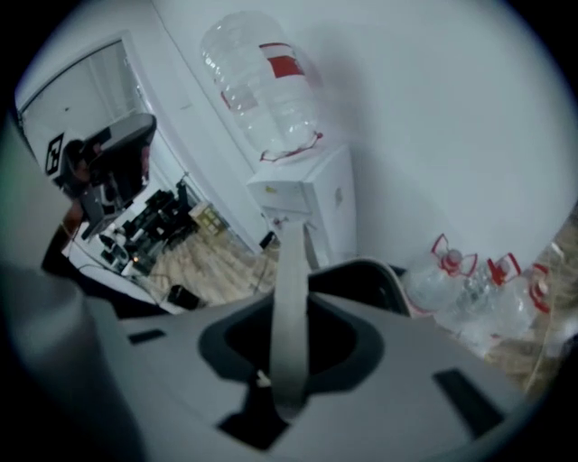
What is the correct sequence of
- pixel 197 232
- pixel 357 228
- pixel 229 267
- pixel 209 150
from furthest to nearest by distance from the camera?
pixel 197 232 > pixel 229 267 > pixel 209 150 > pixel 357 228

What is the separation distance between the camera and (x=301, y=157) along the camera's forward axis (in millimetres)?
373

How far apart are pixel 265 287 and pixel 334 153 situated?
1.02m

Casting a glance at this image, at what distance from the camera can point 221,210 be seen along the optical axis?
3.244ft

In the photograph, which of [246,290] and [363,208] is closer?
[363,208]

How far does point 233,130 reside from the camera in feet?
2.06

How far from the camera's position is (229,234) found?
1799 millimetres

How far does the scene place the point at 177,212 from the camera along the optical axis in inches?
98.71

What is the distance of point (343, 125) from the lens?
375 mm

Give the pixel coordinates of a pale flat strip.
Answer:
(292, 298)

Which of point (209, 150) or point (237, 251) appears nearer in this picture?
point (209, 150)

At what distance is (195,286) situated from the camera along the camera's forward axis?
132.0 centimetres

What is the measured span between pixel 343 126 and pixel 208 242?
7.134 ft

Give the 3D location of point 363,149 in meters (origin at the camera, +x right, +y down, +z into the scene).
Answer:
(0.246, -0.272, 0.393)

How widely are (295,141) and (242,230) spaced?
3.082 ft

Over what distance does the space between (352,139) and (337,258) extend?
0.45 meters

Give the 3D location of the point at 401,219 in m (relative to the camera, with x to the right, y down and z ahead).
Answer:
(0.456, -0.038, 0.472)

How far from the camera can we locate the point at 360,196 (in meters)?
0.53
